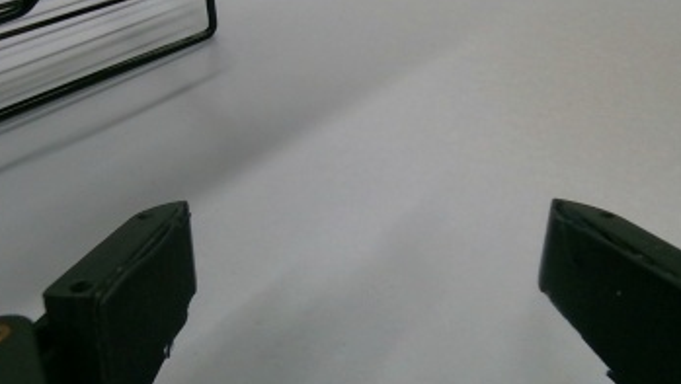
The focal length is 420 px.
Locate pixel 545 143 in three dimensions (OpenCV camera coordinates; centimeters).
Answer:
(8.5, -2.0, 18.0)

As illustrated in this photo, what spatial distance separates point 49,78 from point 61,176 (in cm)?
5.9

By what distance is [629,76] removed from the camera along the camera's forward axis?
213 millimetres

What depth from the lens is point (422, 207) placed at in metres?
0.15

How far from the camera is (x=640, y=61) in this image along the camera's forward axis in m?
0.22

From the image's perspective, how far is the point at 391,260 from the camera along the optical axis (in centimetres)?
14.1

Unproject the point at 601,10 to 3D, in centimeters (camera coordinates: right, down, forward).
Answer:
(15.0, -10.5, 25.0)

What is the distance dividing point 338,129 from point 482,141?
60 millimetres

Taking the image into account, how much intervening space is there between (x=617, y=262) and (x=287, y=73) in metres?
0.15

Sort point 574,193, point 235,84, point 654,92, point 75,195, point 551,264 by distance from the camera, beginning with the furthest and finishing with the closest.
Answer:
point 654,92 > point 235,84 > point 574,193 > point 75,195 > point 551,264

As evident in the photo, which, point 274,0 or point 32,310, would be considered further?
point 274,0

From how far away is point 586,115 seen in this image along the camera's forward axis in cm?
19.3

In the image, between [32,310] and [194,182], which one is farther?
[194,182]

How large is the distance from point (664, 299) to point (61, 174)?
175 mm

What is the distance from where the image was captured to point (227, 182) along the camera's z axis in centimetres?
15.4

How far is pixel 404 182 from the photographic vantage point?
161 millimetres

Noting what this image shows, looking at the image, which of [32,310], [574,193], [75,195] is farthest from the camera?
[574,193]

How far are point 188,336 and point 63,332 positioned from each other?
65 mm

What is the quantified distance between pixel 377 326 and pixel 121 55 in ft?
0.55

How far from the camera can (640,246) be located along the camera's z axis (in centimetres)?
7.5

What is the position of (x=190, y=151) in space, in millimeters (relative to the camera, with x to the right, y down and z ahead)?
(-58, -16, 161)

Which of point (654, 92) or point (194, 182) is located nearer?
point (194, 182)

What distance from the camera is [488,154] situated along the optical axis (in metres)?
0.17
